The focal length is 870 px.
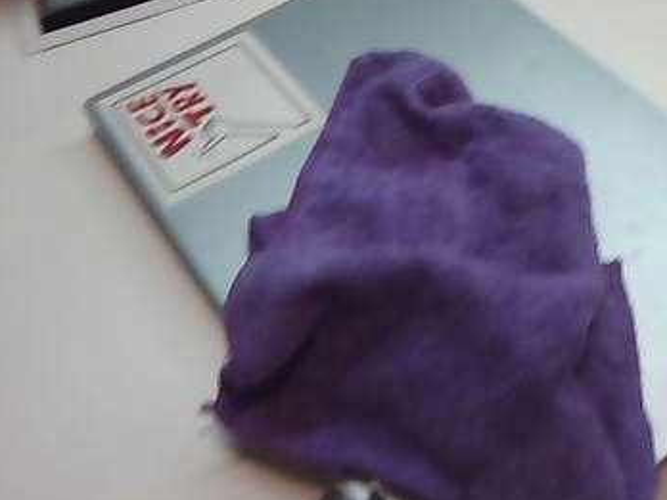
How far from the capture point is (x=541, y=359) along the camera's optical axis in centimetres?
28.1

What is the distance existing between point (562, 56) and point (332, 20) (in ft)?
0.43

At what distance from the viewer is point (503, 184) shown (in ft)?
1.20

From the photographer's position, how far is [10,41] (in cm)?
55.1

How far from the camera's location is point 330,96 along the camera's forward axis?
0.45m

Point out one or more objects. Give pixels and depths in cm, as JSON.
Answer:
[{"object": "rag", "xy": [445, 307], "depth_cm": 30.3}, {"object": "white sticker", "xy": [206, 115], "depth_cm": 45.9}]

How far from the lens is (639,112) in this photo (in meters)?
0.41

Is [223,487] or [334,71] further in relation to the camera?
[334,71]

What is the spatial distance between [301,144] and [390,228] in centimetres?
8.9

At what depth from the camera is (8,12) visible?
0.57 m

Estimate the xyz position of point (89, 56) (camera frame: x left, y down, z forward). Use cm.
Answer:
(14.4, -11.6, 53.2)

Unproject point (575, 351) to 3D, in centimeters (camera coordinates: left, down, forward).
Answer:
(-8.0, 3.4, 28.4)

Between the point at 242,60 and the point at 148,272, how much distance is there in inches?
5.12

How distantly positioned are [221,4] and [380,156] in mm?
197

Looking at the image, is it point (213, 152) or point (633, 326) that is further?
point (213, 152)

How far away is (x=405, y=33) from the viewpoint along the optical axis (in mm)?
472

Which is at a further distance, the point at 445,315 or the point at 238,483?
the point at 238,483

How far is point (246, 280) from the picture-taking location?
337mm
